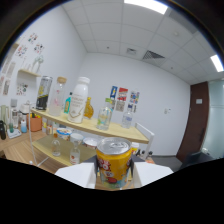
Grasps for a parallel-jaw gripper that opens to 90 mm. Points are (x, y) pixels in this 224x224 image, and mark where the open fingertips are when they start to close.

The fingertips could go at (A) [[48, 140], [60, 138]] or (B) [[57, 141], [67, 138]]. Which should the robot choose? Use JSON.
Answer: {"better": "A", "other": "finger_hits_object"}

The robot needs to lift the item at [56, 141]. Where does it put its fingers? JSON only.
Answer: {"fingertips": [[48, 139], [62, 142]]}

